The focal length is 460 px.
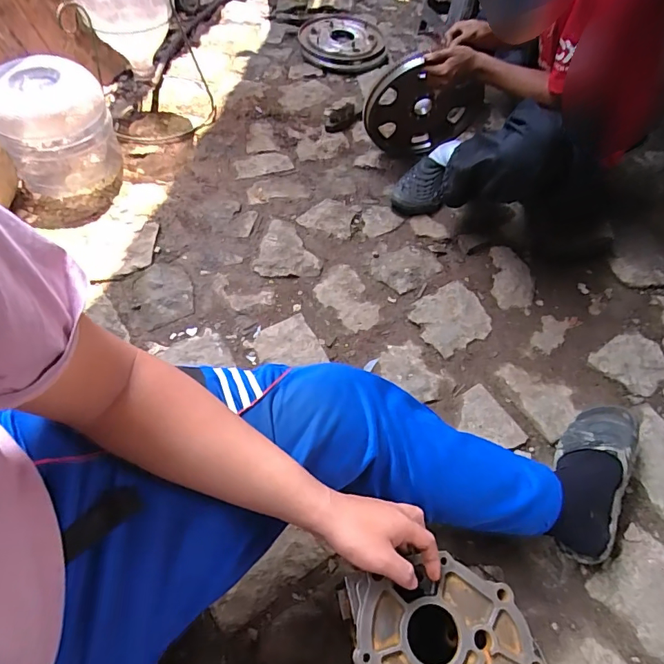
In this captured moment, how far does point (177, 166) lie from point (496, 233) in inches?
35.02

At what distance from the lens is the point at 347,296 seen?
42.39 inches

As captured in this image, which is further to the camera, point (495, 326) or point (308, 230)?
point (308, 230)

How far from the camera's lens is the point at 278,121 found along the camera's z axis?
143.7 cm

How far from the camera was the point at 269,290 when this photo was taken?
42.45 inches

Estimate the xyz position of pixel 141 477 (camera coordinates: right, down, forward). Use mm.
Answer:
(-190, 144, 457)

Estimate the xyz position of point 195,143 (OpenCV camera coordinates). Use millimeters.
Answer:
(-392, -543, 1324)

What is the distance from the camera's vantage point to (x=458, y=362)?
0.993 m

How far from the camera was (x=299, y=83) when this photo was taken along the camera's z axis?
5.020ft

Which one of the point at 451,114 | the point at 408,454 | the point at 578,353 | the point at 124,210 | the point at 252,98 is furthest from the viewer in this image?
the point at 252,98

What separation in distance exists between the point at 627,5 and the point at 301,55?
43.12 inches

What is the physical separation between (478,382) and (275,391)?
1.873 ft

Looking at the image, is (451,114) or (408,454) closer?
(408,454)

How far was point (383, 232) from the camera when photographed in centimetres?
120.0

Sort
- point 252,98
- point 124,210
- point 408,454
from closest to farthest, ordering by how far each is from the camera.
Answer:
point 408,454
point 124,210
point 252,98

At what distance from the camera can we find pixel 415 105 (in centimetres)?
120.1

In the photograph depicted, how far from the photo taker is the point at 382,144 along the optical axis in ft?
4.469

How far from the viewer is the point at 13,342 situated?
274 mm

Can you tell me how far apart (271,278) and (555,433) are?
695mm

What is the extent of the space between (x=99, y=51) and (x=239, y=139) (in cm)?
55.5

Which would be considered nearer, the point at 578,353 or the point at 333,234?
the point at 578,353

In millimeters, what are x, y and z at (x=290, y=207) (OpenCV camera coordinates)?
(-109, -332, 1224)

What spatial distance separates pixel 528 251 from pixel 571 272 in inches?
4.60
